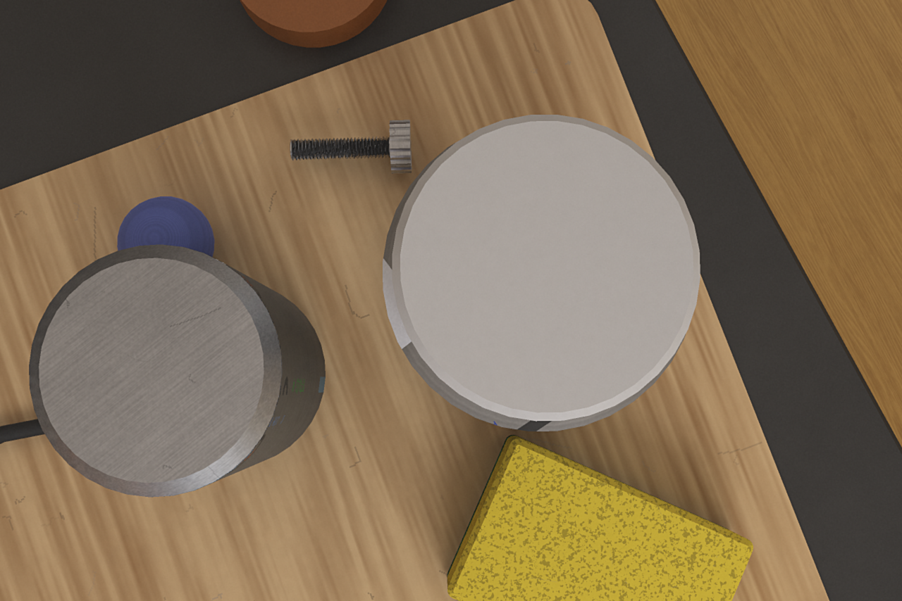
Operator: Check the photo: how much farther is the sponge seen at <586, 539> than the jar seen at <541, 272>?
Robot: 11.4 centimetres
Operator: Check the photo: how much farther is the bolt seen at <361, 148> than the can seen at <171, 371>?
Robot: 11.5 centimetres
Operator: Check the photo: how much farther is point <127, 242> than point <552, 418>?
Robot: 12.4 centimetres
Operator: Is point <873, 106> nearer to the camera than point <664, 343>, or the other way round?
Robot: Point <664, 343>
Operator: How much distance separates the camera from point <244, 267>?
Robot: 42.5 centimetres
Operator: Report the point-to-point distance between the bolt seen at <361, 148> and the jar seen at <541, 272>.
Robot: 16.0 centimetres
